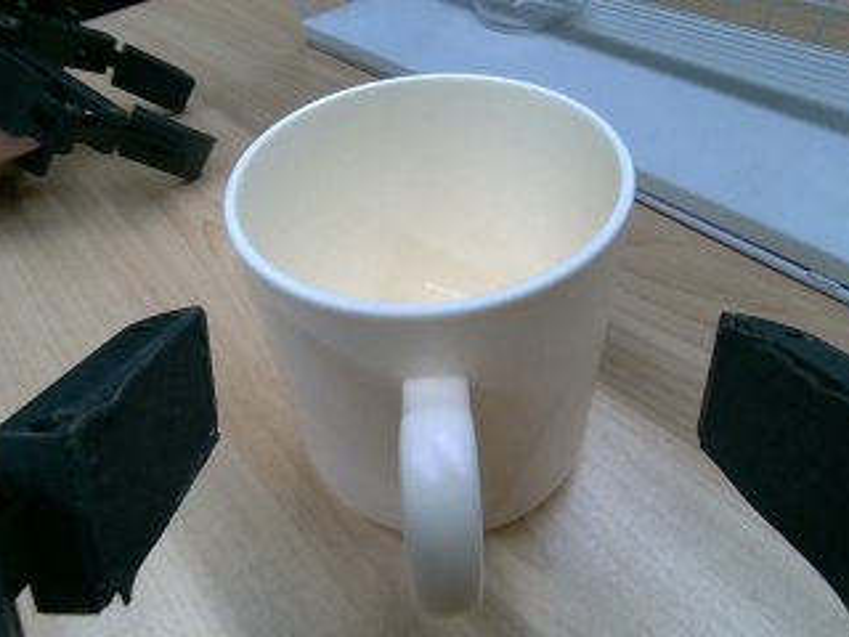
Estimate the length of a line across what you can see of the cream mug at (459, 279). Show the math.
True size ≈ 11.4 cm
Edge pixels: (386, 80), (540, 499)
Size in pixels = √((540 - 386)² + (499 - 80)²) = 446 px
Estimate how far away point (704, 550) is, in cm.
14.8
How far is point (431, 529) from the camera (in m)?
0.084
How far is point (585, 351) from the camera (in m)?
0.117
